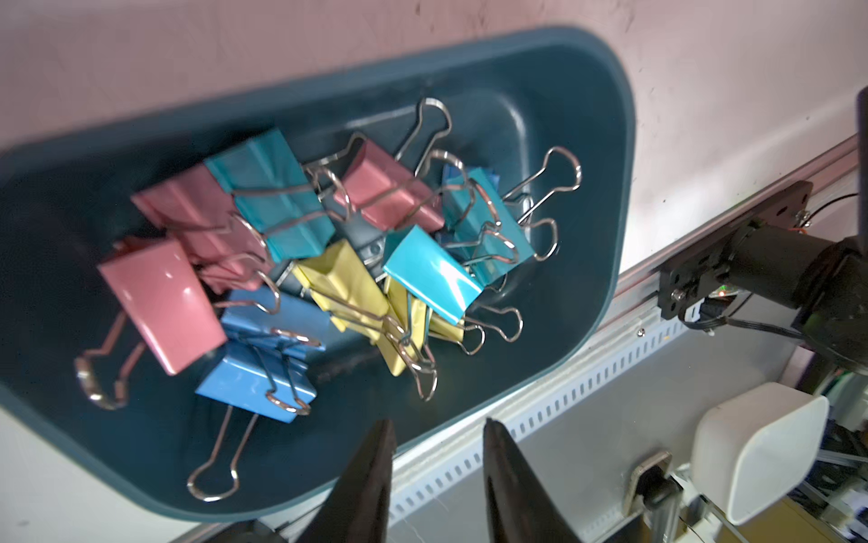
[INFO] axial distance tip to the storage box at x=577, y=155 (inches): 4
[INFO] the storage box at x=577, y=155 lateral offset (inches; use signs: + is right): 3
